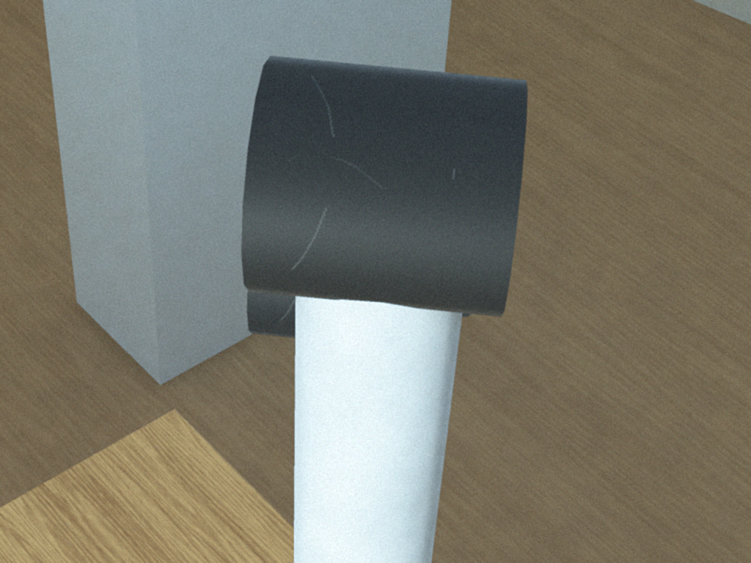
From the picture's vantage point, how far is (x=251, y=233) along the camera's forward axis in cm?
40.9

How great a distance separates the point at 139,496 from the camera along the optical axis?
1.254m

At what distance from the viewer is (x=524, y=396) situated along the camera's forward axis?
8.323 ft

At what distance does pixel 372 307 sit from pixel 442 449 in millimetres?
91

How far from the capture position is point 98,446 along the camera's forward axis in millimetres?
2419

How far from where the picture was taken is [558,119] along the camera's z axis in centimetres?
307.3

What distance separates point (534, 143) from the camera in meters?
3.016

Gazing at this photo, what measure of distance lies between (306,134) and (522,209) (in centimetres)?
248.6

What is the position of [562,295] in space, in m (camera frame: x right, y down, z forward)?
(0.321, 0.025, 2.712)

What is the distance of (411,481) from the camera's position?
50.1 cm

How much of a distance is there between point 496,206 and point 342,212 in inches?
1.54

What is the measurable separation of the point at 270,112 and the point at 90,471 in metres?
0.908

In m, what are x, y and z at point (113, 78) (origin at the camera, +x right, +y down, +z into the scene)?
(-0.358, -0.278, 2.163)

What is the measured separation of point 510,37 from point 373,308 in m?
2.894

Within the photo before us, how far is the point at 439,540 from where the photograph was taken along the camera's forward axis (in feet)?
7.613

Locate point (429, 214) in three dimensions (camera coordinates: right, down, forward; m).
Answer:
(0.014, -0.017, 0.403)

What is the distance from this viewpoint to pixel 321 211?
0.404m

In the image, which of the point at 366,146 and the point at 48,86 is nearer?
the point at 366,146

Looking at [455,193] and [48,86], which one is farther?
[48,86]

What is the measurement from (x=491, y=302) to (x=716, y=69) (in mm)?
2913
